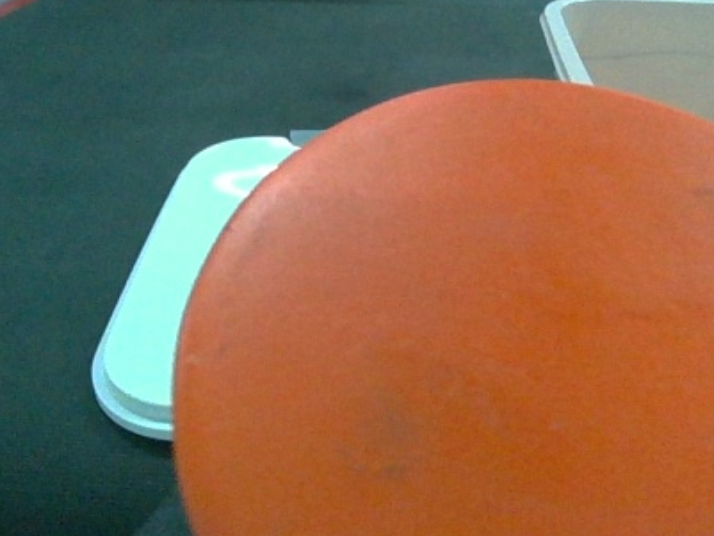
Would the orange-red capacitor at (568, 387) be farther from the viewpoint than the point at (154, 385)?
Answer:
No
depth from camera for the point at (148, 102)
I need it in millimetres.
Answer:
758 millimetres or so.
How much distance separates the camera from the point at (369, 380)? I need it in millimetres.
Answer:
67 millimetres, roughly.
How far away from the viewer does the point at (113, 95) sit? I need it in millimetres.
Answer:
772 millimetres from the camera.
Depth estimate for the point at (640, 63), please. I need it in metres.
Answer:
Its depth is about 0.557 metres.
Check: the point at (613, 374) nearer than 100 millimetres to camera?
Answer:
Yes
